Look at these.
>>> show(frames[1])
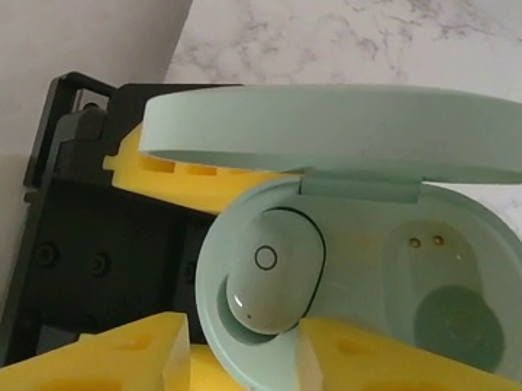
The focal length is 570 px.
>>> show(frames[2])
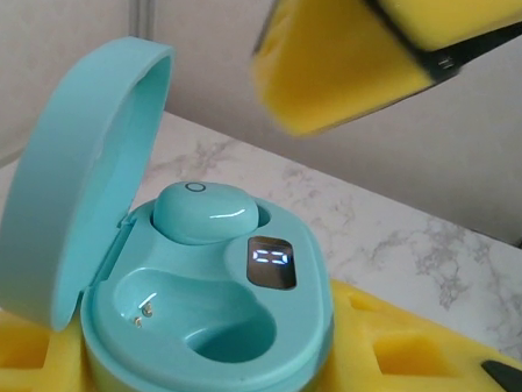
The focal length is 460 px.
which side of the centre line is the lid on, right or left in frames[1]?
right
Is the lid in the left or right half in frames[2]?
left
